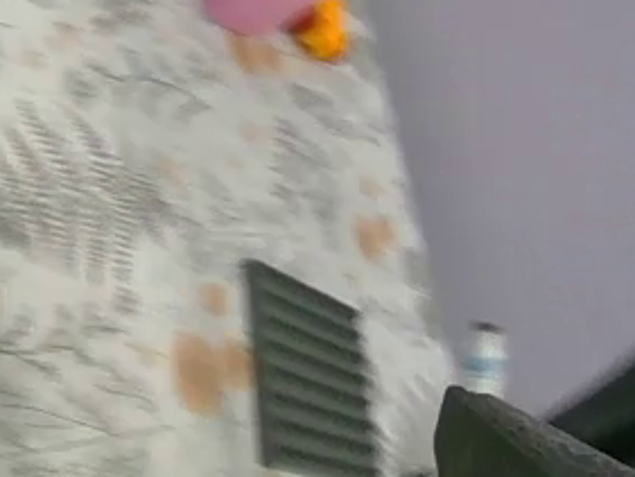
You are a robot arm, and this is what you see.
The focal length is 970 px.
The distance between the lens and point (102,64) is 53.8 centimetres.
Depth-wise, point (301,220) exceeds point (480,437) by 55.6 centimetres.
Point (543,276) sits 87.4 centimetres from the camera.
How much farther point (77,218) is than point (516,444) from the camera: 35.7 centimetres.
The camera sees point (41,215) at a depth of 45.4 centimetres.
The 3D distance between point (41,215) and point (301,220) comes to 26.3 centimetres.
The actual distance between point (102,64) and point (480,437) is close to 44.6 centimetres.
